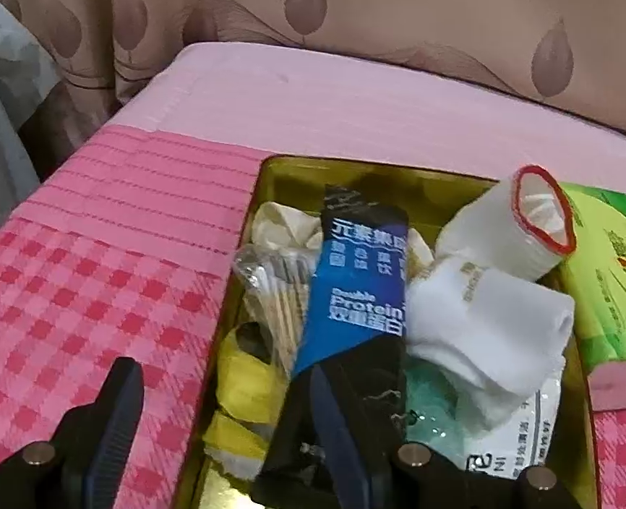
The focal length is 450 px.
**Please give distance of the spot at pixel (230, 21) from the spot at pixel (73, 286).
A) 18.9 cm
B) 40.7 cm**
B) 40.7 cm

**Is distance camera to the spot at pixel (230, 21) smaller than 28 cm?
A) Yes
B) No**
B) No

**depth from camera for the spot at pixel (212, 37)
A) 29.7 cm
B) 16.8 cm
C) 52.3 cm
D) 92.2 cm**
C) 52.3 cm

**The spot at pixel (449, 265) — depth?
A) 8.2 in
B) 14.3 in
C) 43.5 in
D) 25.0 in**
A) 8.2 in

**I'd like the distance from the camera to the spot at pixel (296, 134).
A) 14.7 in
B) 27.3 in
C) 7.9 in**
A) 14.7 in

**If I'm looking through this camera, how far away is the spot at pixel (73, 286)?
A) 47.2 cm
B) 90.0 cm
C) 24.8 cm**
C) 24.8 cm

